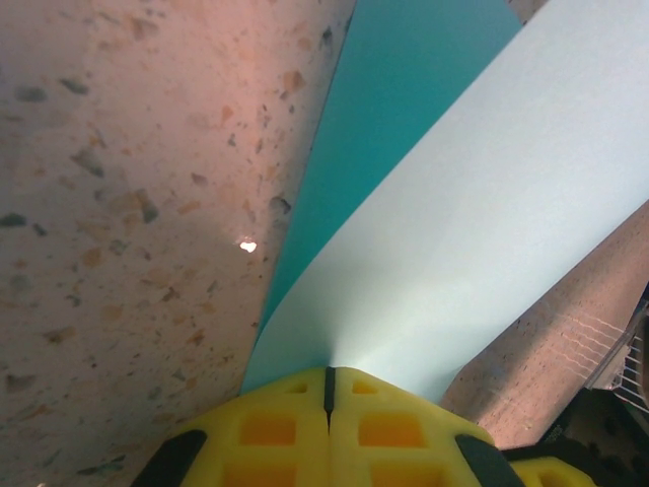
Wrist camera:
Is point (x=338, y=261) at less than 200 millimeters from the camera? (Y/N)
Y.
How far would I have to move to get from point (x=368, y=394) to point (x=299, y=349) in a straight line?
Approx. 17 millimeters.
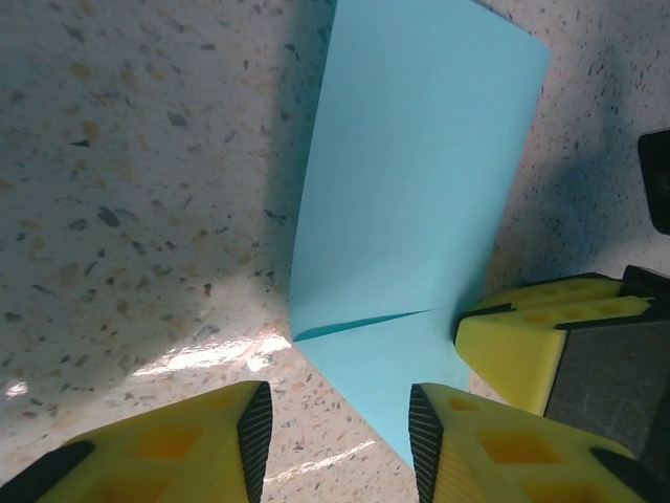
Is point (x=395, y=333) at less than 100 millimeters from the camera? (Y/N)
N.
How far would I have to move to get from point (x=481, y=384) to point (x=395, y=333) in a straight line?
Approx. 71 millimeters.
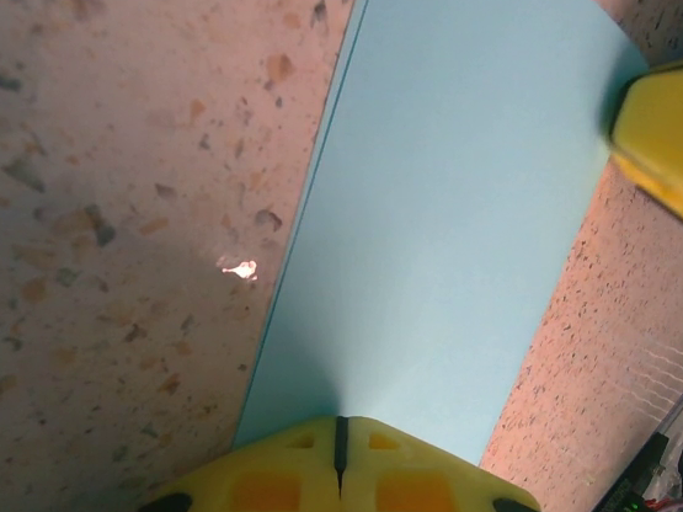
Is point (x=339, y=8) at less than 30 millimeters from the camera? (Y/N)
N.
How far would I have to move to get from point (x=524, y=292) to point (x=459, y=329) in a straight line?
Approx. 29 millimeters.
